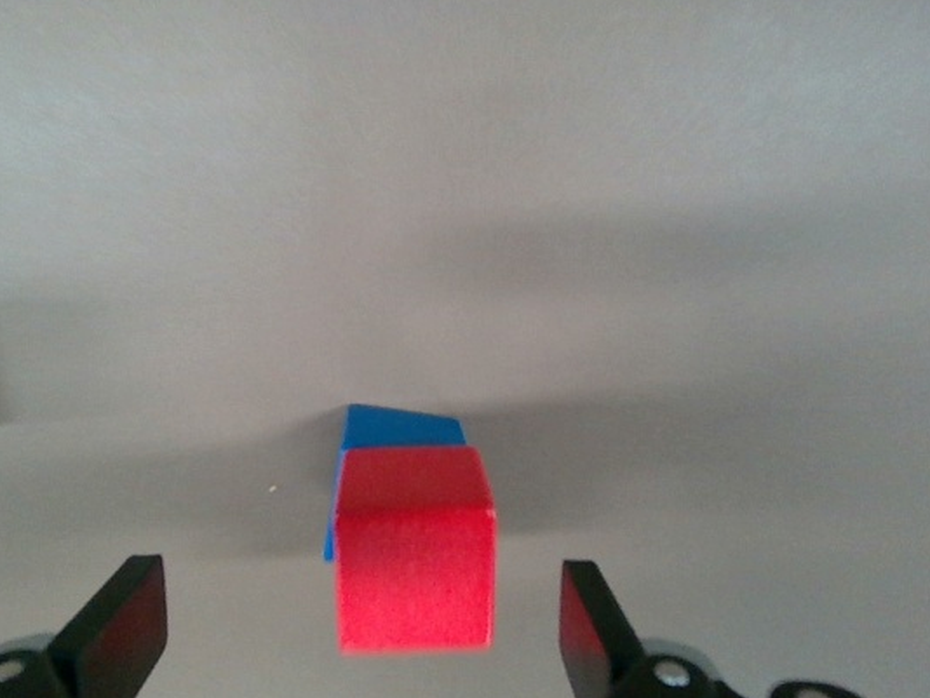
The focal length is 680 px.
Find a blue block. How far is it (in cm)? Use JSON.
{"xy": [399, 429], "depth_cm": 27.7}
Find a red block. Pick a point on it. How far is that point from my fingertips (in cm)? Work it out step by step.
Where the fingertips would meet: pixel (371, 576), depth ≈ 16.4 cm
Red block: pixel (415, 573), depth ≈ 20.4 cm
Forward = object depth - fingertip depth = 20.4 - 16.4 = 4.0 cm
Right of the fingertips ≈ 1.1 cm
Down from the fingertips ≈ 1.4 cm
Straight-line distance = √(forward² + right² + down²) = √(4.0² + 1.1² + 1.4²) = 4.4 cm
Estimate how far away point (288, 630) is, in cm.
31.2
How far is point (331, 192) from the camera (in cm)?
27.0
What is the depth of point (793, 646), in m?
0.32
